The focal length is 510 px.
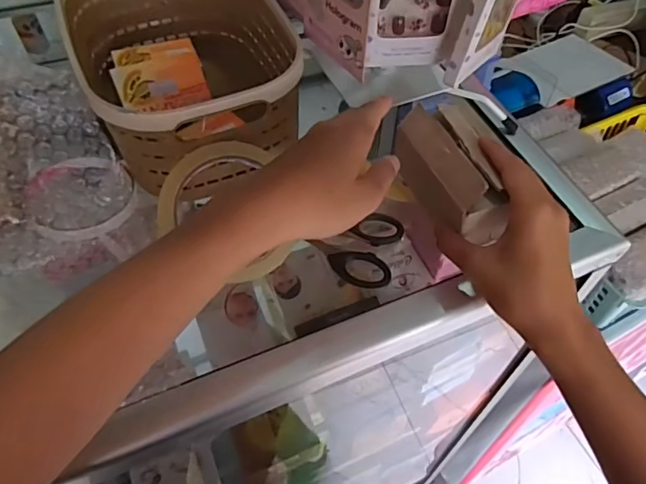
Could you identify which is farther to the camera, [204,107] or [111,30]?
[111,30]

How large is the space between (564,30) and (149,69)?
867 millimetres

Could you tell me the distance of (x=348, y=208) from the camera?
0.294m

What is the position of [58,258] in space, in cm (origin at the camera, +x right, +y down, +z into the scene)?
(-19.1, 1.1, 39.0)

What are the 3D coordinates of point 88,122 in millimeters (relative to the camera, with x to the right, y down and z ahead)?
(-167, -87, 382)

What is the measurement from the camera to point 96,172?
39.0 centimetres

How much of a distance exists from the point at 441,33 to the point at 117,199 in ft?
0.904

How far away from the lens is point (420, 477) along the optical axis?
1.089 m

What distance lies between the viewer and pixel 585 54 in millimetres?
870

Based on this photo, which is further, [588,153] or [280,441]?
[588,153]

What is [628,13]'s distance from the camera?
92.5 centimetres

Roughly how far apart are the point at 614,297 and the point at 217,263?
492 mm

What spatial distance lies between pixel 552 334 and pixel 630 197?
36.9 centimetres

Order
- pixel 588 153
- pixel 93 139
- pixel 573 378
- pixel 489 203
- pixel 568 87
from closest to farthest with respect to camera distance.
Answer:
1. pixel 573 378
2. pixel 489 203
3. pixel 93 139
4. pixel 588 153
5. pixel 568 87

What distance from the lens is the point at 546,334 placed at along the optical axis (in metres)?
0.309

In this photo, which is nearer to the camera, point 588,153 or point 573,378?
point 573,378

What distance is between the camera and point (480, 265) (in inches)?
13.14

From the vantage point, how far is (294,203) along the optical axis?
0.285 m

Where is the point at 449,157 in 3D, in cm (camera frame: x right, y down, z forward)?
(9.1, -6.0, 35.3)

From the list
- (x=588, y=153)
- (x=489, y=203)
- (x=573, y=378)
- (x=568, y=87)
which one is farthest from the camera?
(x=568, y=87)

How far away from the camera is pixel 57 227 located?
382mm

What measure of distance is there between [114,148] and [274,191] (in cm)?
17.4

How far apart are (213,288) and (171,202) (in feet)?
0.373
